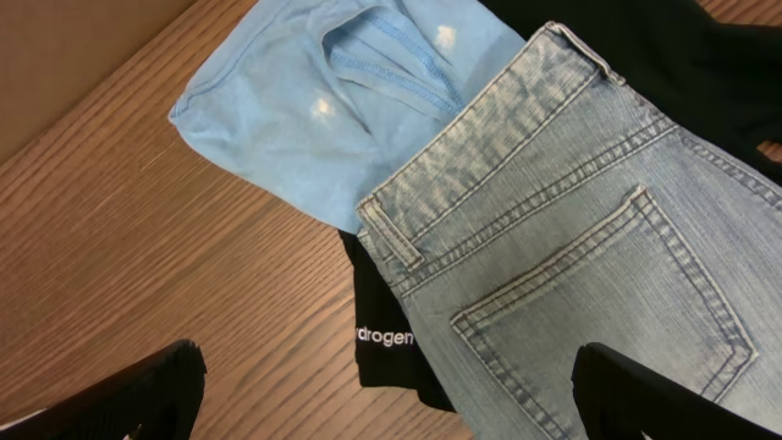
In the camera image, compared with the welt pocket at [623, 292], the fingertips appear lower.
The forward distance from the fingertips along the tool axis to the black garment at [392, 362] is 12.6cm.
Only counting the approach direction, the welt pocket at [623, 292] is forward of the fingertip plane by 11.2cm.
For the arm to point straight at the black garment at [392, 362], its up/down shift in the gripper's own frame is 12.3cm down.
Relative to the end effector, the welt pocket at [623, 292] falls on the right.
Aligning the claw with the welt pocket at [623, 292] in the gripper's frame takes 13.1cm to the right and 5.8cm down.
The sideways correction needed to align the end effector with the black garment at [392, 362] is 0.3cm to the right.
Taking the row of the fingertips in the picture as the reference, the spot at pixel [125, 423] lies below it.
